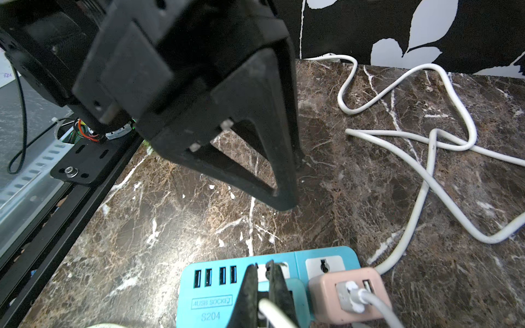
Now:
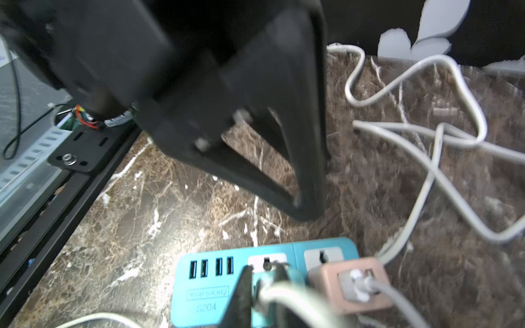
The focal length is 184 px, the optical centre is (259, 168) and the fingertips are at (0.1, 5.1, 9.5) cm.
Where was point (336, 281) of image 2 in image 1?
[334, 291]
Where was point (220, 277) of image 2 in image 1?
[224, 286]
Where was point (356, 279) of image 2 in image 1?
[351, 291]
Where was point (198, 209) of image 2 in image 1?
[195, 218]
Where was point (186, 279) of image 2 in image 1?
[190, 288]
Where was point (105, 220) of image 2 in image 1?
[105, 231]
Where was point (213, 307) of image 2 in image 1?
[217, 316]
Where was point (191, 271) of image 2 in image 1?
[196, 280]
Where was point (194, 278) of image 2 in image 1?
[198, 287]
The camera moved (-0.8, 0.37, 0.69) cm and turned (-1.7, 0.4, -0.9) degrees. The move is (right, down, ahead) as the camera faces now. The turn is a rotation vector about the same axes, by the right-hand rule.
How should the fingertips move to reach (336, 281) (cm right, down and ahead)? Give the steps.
Same point in image 1: (334, 291)
Lens distortion: small
Without the rotation = (334, 291) rotated by (1.7, -0.4, 0.9) degrees = (329, 284)
Parallax in x = 329 - 336 = -7 px, too small to triangulate
Estimated depth ~ 11.1 cm
Right of the camera ~ 4.6 cm
Down from the camera ~ 6.3 cm
Offset = (right, down, depth) - fingertips = (4.6, 6.3, 11.1) - (0.1, 5.1, 9.5) = (4.5, 1.2, 1.6) cm
Between the fingers? no
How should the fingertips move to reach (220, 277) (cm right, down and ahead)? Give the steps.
Same point in image 1: (224, 286)
Lens distortion: small
Without the rotation = (224, 286) rotated by (1.7, -0.4, 0.9) degrees = (222, 278)
Parallax in x = 222 - 220 = 2 px, too small to triangulate
Estimated depth ~ 15.2 cm
Right of the camera ~ -3.3 cm
Down from the camera ~ 8.4 cm
Offset = (right, down, depth) - fingertips = (-3.3, 8.4, 15.2) - (0.1, 5.1, 9.5) = (-3.4, 3.3, 5.7) cm
Between the fingers? no
